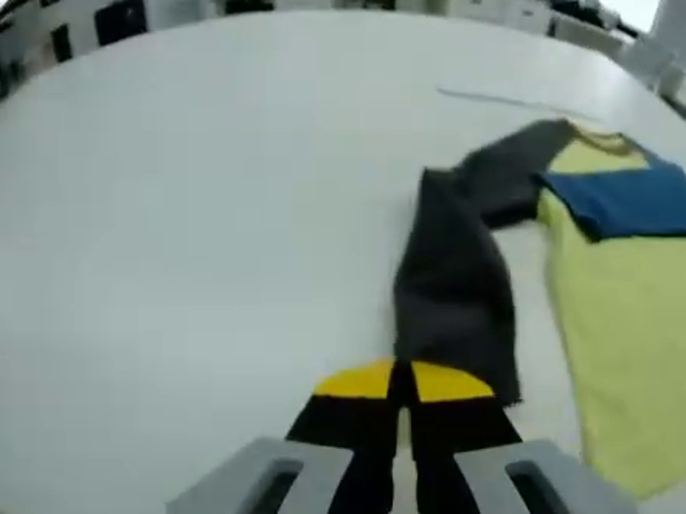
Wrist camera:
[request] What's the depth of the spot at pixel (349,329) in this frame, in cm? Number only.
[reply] 19.0
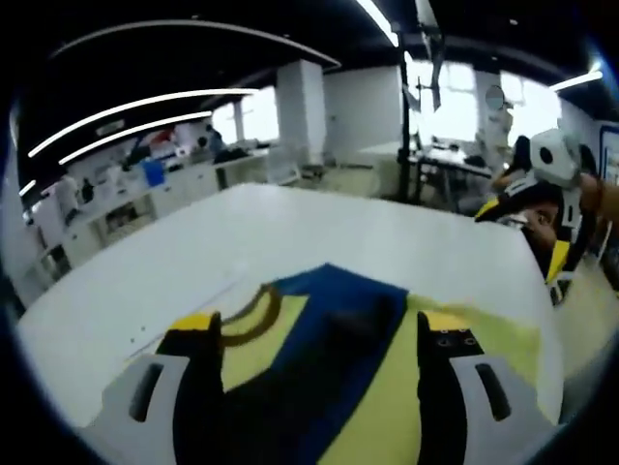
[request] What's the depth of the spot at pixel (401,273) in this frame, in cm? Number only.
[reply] 31.6
